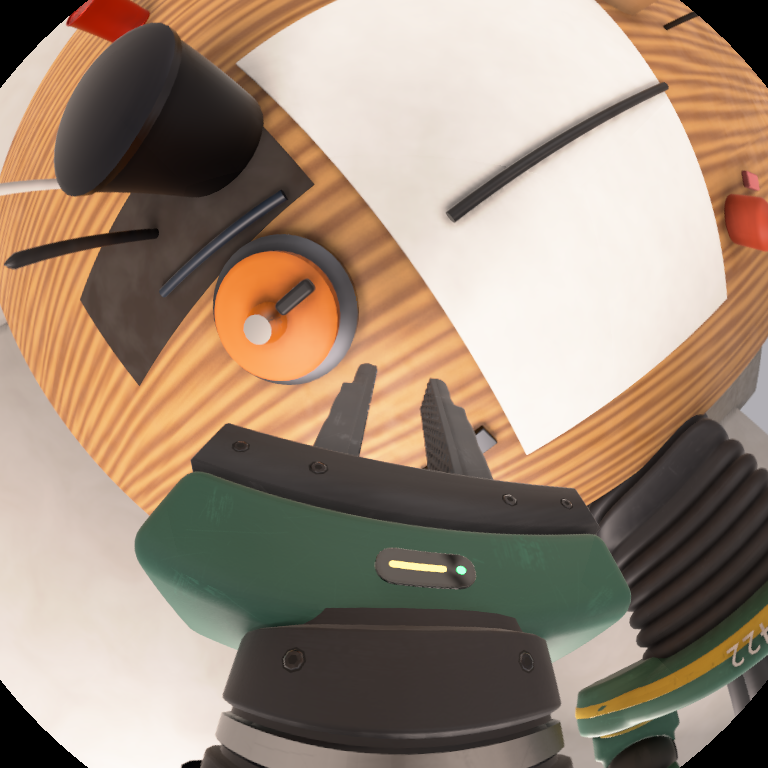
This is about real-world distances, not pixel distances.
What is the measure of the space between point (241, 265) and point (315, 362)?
0.285 feet

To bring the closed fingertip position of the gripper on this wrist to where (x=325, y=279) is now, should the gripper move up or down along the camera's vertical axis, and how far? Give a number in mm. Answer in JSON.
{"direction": "up", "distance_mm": 72}

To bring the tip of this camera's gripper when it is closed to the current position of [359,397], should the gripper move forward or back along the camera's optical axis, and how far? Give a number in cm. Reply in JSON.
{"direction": "back", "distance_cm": 5.4}

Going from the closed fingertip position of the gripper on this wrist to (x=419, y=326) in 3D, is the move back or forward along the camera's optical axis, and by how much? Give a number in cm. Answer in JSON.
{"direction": "forward", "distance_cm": 3.3}

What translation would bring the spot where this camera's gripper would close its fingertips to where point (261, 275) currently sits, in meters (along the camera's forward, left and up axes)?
(-0.012, 0.091, 0.075)

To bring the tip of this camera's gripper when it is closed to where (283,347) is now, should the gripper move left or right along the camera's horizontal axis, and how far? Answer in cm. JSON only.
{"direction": "left", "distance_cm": 8.1}

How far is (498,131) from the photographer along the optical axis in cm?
14.3

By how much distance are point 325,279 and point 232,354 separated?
91 mm

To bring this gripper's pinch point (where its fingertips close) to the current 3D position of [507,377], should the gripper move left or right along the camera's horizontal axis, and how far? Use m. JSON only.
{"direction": "right", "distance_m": 0.095}

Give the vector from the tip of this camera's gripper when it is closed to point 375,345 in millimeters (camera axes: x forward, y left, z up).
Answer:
(41, 16, 33)

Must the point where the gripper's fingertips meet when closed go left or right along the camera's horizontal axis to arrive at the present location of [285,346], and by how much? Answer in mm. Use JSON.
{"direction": "left", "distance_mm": 79}

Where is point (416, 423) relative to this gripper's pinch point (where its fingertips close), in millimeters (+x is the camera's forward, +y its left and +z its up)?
(74, -19, -33)

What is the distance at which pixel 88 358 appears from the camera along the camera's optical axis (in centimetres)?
23.5

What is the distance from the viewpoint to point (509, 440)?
0.878 feet

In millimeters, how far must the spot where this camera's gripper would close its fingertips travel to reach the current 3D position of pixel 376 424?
84

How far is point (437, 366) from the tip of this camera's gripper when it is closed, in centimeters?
6.1

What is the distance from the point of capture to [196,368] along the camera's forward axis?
23.9cm

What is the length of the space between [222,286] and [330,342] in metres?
0.09

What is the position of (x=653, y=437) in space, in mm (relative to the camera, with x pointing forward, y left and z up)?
(270, -362, -72)

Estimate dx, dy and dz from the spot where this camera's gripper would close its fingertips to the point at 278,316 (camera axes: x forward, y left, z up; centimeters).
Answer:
(-1.0, 7.8, 4.6)
